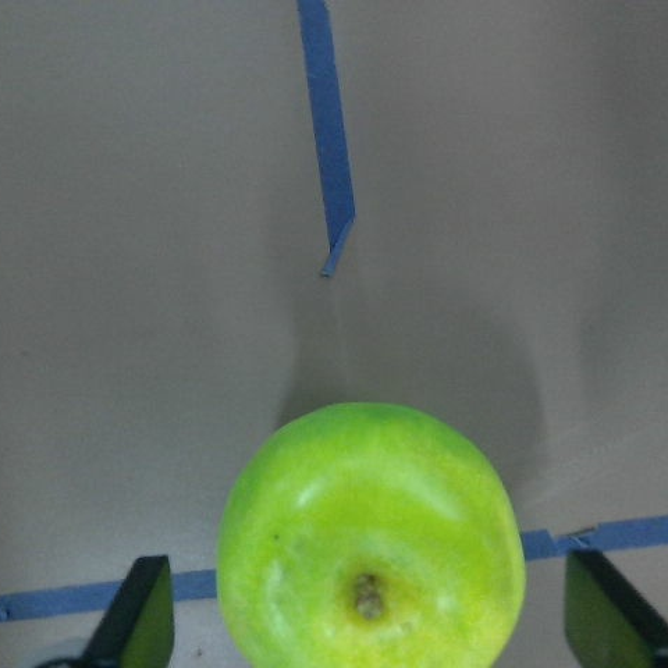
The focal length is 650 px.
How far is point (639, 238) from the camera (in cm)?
20.5
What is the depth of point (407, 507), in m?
0.156
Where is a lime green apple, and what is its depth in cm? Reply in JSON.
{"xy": [370, 550], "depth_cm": 15.5}
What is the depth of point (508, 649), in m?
0.217
